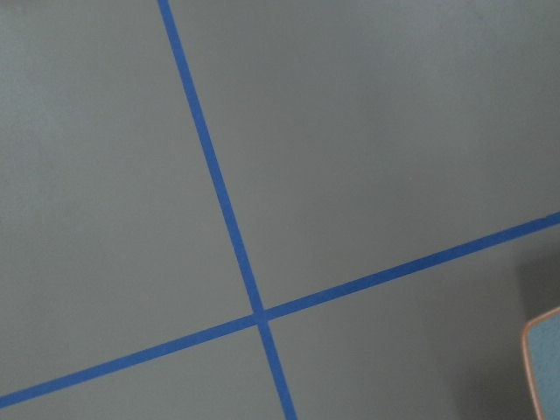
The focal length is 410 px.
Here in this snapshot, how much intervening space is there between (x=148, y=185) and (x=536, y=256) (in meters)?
0.36

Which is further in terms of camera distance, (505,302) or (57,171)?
(57,171)

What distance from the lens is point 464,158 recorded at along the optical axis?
371 millimetres

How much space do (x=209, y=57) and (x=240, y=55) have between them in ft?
0.10

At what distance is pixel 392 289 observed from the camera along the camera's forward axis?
0.36 m

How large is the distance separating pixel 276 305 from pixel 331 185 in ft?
0.40

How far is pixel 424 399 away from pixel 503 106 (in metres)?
0.27

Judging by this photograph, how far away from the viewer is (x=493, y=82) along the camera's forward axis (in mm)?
376

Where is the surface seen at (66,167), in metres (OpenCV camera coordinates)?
(-0.201, -0.042, 0.383)

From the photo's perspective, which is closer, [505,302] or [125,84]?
[505,302]

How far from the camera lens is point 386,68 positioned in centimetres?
38.0

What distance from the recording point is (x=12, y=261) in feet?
1.24

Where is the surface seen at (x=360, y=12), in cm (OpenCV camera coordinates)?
(7.7, -18.9, 38.5)

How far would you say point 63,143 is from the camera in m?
0.39

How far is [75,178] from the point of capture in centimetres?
38.2

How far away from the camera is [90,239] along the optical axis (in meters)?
0.38

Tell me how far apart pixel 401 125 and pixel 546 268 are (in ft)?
0.59

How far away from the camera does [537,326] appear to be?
294 millimetres

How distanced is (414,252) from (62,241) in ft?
1.06

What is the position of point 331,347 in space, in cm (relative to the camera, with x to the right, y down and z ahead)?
(4.6, 12.1, 36.2)
